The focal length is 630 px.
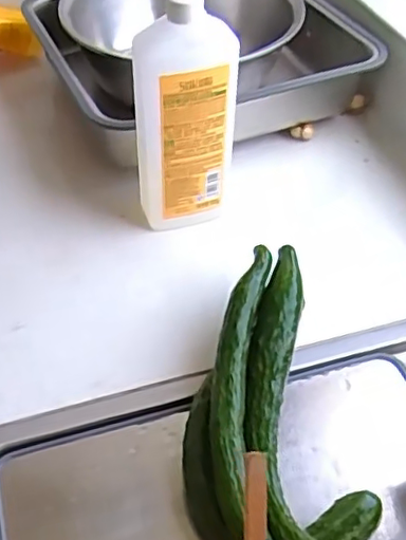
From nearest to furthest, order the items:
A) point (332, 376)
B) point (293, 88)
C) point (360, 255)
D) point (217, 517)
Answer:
point (217, 517)
point (332, 376)
point (293, 88)
point (360, 255)

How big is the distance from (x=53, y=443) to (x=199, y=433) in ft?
0.41

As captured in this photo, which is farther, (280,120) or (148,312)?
(280,120)

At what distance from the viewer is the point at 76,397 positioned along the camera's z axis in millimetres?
514

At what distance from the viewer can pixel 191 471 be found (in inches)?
17.73

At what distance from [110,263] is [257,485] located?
1.177 feet

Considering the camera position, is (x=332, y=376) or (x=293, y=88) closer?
(x=332, y=376)

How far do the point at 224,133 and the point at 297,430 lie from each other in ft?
0.89

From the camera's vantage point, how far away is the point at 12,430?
0.49 meters

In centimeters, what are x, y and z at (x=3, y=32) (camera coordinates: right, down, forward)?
(-26.9, -32.1, 82.7)

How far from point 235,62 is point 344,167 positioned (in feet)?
0.87

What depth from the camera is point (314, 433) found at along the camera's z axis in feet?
1.67

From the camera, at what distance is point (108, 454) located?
49.1 cm

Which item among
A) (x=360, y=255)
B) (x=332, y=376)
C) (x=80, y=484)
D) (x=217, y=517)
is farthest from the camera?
(x=360, y=255)

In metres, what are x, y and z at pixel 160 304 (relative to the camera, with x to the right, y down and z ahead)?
(-0.040, 0.033, 0.583)

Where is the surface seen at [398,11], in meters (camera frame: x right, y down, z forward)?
(0.310, -0.413, 1.027)

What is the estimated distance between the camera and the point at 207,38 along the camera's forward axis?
51.6 cm

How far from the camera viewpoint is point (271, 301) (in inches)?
20.40

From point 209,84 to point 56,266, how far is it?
235 millimetres

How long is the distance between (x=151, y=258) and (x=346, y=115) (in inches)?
12.63

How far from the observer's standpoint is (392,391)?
0.55 m

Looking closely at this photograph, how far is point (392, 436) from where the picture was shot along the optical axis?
1.721 ft

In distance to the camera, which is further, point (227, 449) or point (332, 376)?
point (332, 376)
